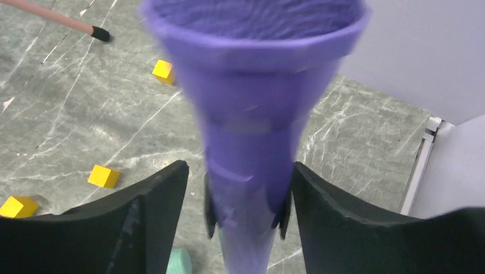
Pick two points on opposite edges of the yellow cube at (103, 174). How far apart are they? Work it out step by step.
Physical span ≈ 2.5 cm
Edges: (100, 186), (106, 167)
Apparent span = √((106 - 100)² + (186 - 167)²) = 20 px
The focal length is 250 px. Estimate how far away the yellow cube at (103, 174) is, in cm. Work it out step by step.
Depth = focal length · physical span / apparent span = 250 · 2.5 / 20 = 31.2 cm
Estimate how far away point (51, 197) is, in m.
0.352
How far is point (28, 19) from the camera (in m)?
0.435
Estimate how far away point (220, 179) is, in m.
0.099
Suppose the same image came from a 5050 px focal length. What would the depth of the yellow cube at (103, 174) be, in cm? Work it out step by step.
Depth = focal length · physical span / apparent span = 5050 · 2.5 / 20 = 631.2 cm
